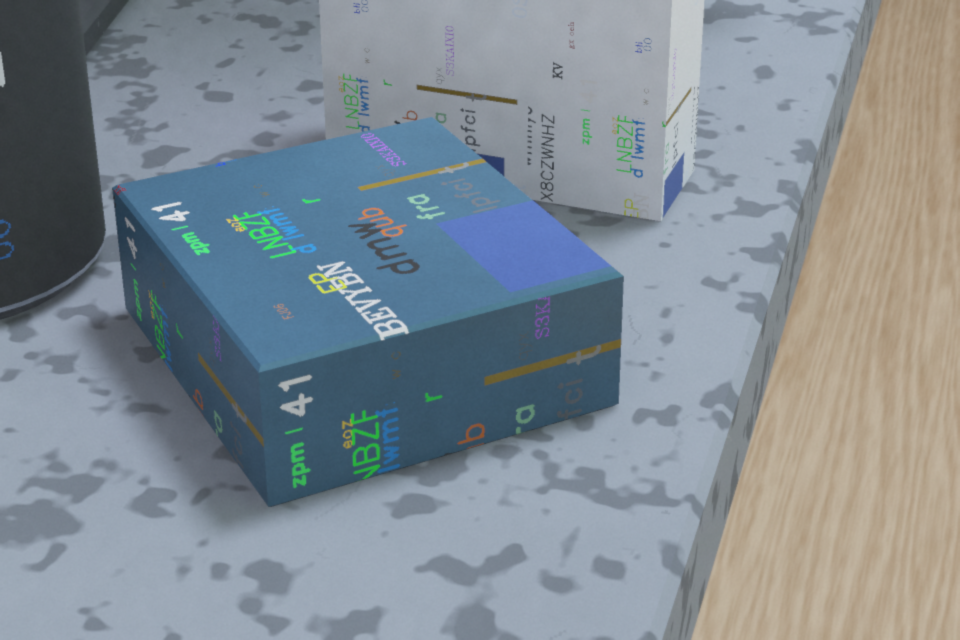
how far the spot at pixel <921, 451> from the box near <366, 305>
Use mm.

1399 millimetres

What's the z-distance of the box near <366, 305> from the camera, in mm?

334 millimetres

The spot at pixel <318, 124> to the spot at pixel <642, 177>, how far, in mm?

92 millimetres

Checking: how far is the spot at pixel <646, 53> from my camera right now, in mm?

404 millimetres

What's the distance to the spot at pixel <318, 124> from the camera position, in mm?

469 millimetres

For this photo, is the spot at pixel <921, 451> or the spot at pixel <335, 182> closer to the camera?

the spot at pixel <335, 182>

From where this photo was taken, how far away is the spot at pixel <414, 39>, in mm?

423 millimetres

